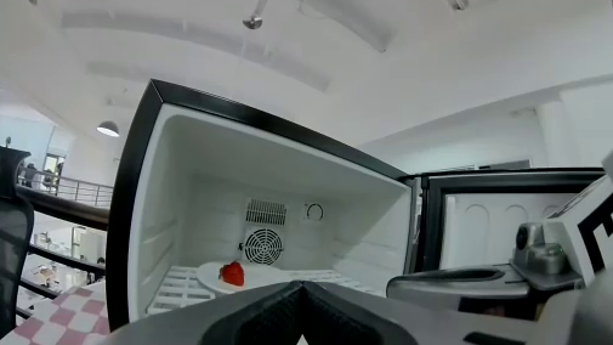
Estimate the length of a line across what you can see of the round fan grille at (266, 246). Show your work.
Real size ≈ 7.9 cm
Edge pixels: (244, 246), (282, 246)
Size in pixels = 282 − 244 = 38 px
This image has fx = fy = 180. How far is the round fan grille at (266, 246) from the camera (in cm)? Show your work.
Distance from the camera = focal length × real size ÷ size in pixels = 180 × 7.9 ÷ 38 = 37.4 cm
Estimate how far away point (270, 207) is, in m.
0.389
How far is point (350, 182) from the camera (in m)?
0.294
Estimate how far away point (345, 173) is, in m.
0.249
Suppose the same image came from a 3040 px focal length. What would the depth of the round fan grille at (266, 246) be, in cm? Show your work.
Distance from the camera = focal length × real size ÷ size in pixels = 3040 × 7.9 ÷ 38 = 632.0 cm
